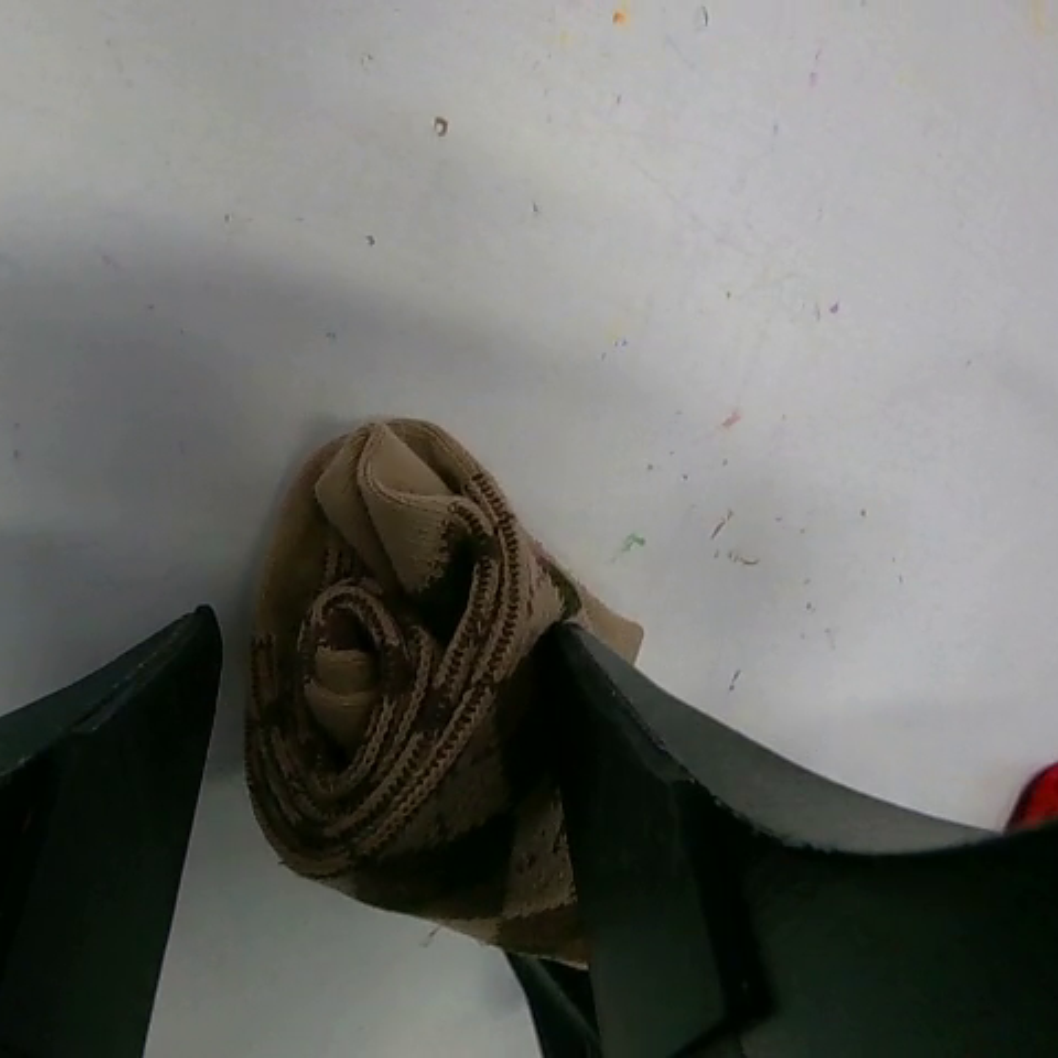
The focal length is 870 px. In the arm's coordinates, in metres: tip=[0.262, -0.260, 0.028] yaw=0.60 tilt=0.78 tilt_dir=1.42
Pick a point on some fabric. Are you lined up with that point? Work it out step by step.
Fabric: pixel (402, 783)
Where the gripper would land if lowered vertically: (381, 637)
Gap right in the image ≈ -0.011 m, ignoring height (the point only appears right of the landing spot because of the viewpoint)
Gap up in the image ≈ -0.011 m
Image right, in the arm's axes = (cos(yaw), sin(yaw)) = (cos(0.60), sin(0.60)) = (0.825, 0.565)
Image up, in the arm's axes = (-sin(yaw), cos(yaw)) = (-0.565, 0.825)
Move = gap right * image right + gap up * image up = -0.011 * (0.825, 0.565) + (-0.011) * (-0.565, 0.825) = (-0.003, -0.015) m
New position = tip + move = (0.262, -0.260) + (-0.003, -0.015) = (0.259, -0.275) m
Length of the move = sqrt((-0.003)^2 + (-0.015)^2) = 0.015 m
Lined up (within 0.02 m)? 0.015 < 0.02, so yes
